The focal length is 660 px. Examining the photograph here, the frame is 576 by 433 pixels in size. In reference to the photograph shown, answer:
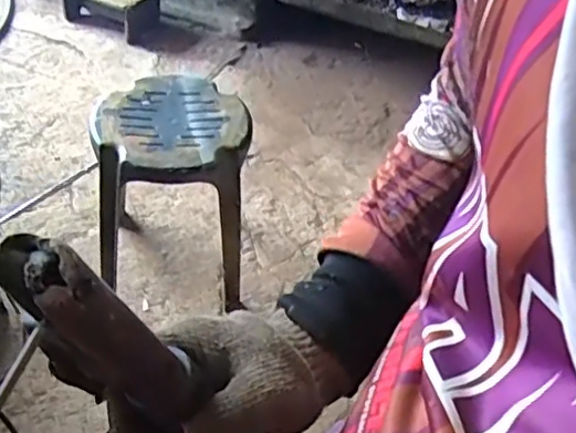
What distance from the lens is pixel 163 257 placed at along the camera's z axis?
1628mm

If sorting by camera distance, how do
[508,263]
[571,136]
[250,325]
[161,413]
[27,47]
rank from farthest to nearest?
[27,47], [250,325], [161,413], [508,263], [571,136]

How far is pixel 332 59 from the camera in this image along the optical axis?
2307 millimetres

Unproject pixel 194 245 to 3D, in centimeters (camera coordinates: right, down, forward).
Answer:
(-24.3, 7.4, 167.9)

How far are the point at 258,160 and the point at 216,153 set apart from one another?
65.1 cm

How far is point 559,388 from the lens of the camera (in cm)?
22.7

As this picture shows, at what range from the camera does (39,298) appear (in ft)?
0.760

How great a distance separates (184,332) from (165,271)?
127.3 cm

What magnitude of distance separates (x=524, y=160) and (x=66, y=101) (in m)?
1.970

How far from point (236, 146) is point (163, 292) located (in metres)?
0.429

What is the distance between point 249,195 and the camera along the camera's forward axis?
1826 mm

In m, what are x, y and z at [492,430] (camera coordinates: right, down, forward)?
(0.071, 0.075, 0.237)

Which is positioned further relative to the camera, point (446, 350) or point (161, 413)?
point (161, 413)

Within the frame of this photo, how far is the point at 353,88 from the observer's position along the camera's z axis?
2230mm

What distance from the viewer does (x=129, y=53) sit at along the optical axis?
2.225m

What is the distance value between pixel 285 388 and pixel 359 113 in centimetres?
186.8

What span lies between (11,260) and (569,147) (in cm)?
18.9

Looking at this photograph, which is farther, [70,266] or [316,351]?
[316,351]

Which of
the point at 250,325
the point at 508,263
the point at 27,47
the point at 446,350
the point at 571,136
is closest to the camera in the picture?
the point at 571,136

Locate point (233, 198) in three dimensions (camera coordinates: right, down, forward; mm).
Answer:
(-113, -35, 1354)

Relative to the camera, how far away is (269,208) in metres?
1.804

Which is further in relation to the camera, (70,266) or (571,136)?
(70,266)

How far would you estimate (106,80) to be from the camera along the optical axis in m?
2.137
